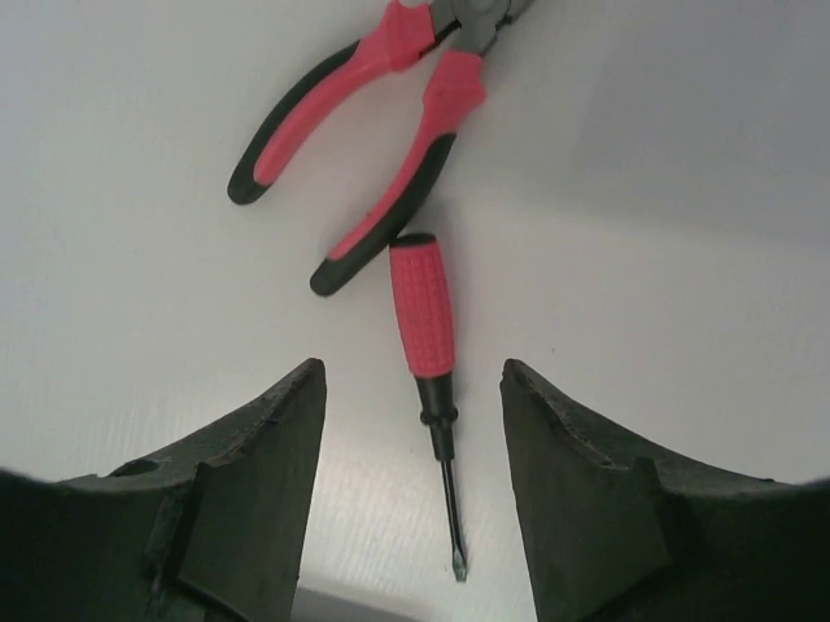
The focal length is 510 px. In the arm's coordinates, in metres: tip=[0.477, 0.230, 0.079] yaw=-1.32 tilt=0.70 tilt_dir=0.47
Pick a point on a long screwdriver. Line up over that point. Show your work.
Long screwdriver: pixel (419, 275)
Where the gripper would land: (436, 326)
Offset right in the picture ≈ -0.006 m
Offset up in the picture ≈ 0.020 m
Picture right, in the arm's axes = (cos(yaw), sin(yaw)) = (cos(-1.32), sin(-1.32)) = (0.248, -0.969)
Picture up, in the arm's axes = (-sin(yaw), cos(yaw)) = (0.969, 0.248)
Move = offset right × picture right + offset up × picture up = -0.006 × (0.248, -0.969) + 0.020 × (0.969, 0.248) = (0.018, 0.011) m
Goal = tip + move = (0.477, 0.230) + (0.018, 0.011) = (0.495, 0.241) m
Distance to move = √(0.018² + 0.011²) = 0.021 m
Lined up before the move (within 0.02 m)? 0.021 ≥ 0.02, so no
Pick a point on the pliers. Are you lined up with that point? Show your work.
Pliers: pixel (410, 31)
Where the gripper would land: (436, 326)
Offset right in the picture ≈ -0.010 m
Offset up in the picture ≈ 0.107 m
Picture right, in the arm's axes = (cos(yaw), sin(yaw)) = (cos(-1.32), sin(-1.32)) = (0.248, -0.969)
Picture up, in the arm's axes = (-sin(yaw), cos(yaw)) = (0.969, 0.248)
Move = offset right × picture right + offset up × picture up = -0.010 × (0.248, -0.969) + 0.107 × (0.969, 0.248) = (0.101, 0.036) m
Goal = tip + move = (0.477, 0.230) + (0.101, 0.036) = (0.578, 0.266) m
Distance to move = √(0.101² + 0.036²) = 0.107 m
Lined up (within 0.02 m)? 0.107 ≥ 0.02, so no
